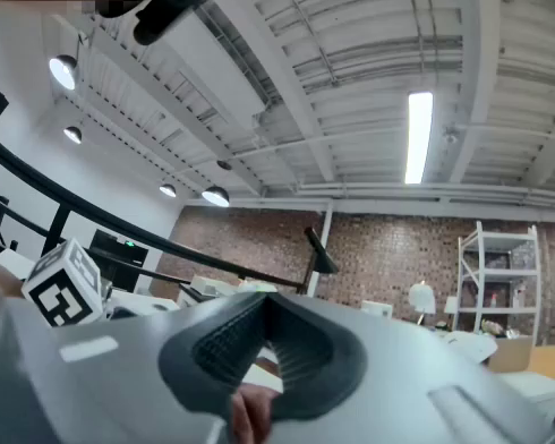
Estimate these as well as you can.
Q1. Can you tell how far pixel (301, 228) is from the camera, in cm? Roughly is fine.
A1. The depth is 331cm.

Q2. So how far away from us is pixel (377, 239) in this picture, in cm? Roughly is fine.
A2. Approximately 252cm.

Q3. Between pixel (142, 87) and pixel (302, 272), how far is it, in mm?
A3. That's roughly 3991mm.

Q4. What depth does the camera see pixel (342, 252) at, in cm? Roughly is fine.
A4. Depth: 272cm.

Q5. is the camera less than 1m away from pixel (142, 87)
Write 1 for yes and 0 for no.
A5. 0

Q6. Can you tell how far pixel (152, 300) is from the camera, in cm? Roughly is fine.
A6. It's roughly 49cm from the lens.

